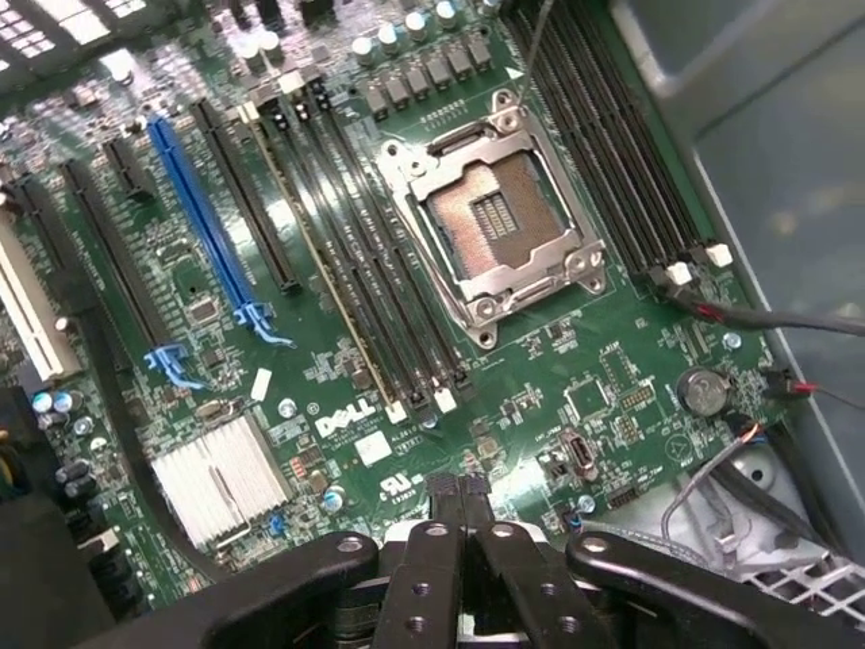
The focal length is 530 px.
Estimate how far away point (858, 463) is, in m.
0.23
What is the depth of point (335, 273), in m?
0.23
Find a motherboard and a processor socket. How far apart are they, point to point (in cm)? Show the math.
Motherboard: pixel (368, 256), depth ≈ 23.4 cm
Processor socket: pixel (491, 210), depth ≈ 24.0 cm
Offset in the image plane ≈ 5.9 cm
Depth offset = 24.0 − 23.4 = 0.6 cm
Total distance = √(offset in the image plane² + depth offset²) = √(5.9² + 0.6²) = 5.9 cm
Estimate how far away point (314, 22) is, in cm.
23.9
